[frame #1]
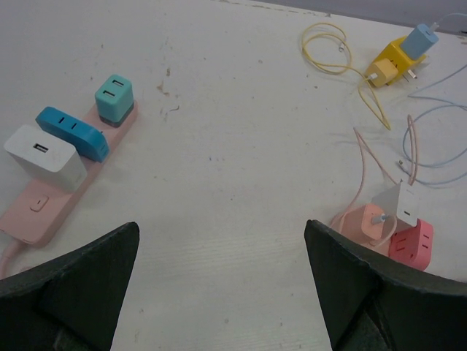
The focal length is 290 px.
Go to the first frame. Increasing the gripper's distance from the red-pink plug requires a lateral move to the left.
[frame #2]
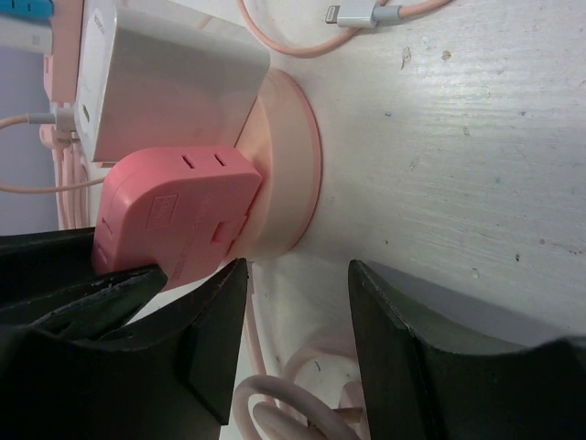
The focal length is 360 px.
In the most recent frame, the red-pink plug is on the left.
